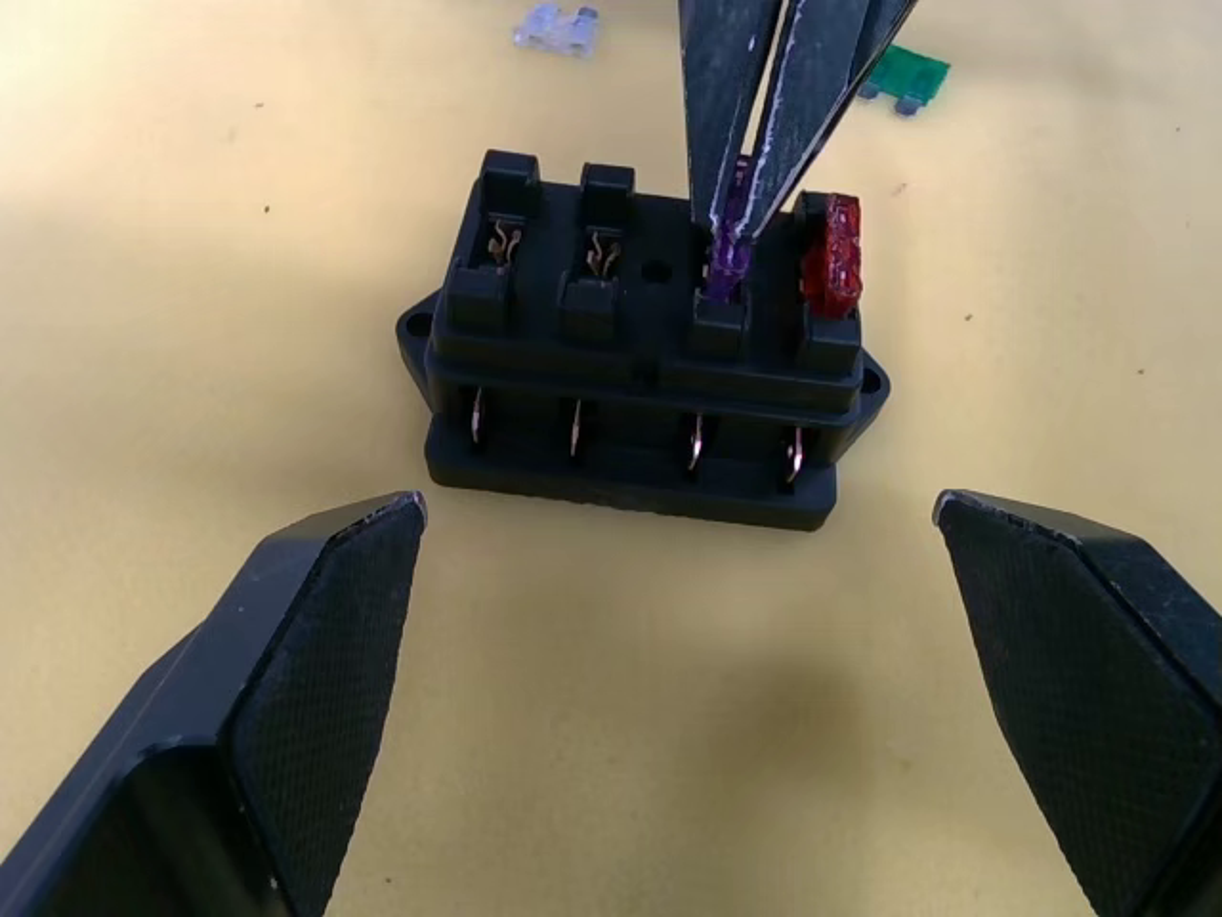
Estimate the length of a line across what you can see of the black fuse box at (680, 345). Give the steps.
Real size ≈ 8.2 cm
Edge pixels: (409, 309), (882, 372)
Size in the image = sqrt((882 - 409)^2 + (372 - 309)^2) = 477 px
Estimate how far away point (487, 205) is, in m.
0.119
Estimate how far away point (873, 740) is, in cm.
10.6
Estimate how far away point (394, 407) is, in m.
0.133
